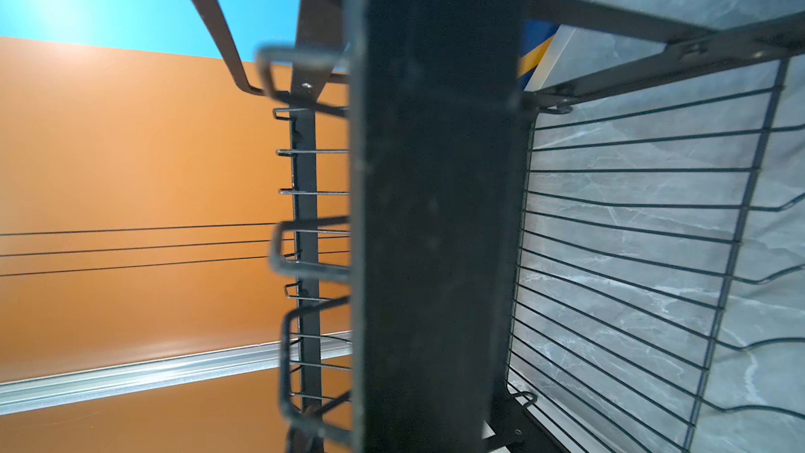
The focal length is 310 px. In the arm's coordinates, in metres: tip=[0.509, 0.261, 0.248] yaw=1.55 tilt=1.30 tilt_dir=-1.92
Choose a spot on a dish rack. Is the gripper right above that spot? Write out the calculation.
Dish rack: pixel (612, 420)
Where the gripper would land: (793, 327)
Error right in the image: about -0.081 m
Error up in the image: about -0.109 m
Image right, in the arm's axes = (cos(yaw), sin(yaw)) = (cos(1.55), sin(1.55)) = (0.021, 1.000)
Image up, in the arm's axes = (-sin(yaw), cos(yaw)) = (-1.000, 0.021)
Move = error right * image right + error up * image up = -0.081 * (0.021, 1.000) + (-0.109) * (-1.000, 0.021) = (0.107, -0.083) m
New position = tip + move = (0.509, 0.261) + (0.107, -0.083) = (0.616, 0.178) m
Length of the move = sqrt(0.107^2 + (-0.083)^2) = 0.135 m
Lined up (within 0.02 m)? 0.135 >= 0.02, so no
